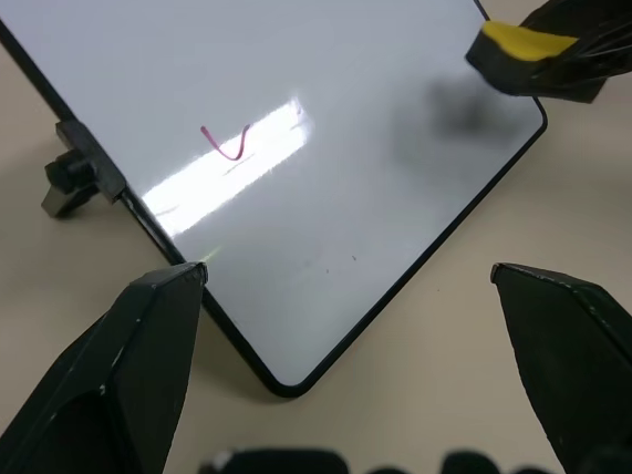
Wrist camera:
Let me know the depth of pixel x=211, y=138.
179 mm
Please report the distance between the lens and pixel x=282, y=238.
187 mm
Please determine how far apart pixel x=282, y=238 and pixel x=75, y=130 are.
86 mm
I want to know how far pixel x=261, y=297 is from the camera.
177 mm
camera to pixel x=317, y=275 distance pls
192 mm
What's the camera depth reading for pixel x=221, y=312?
166 mm
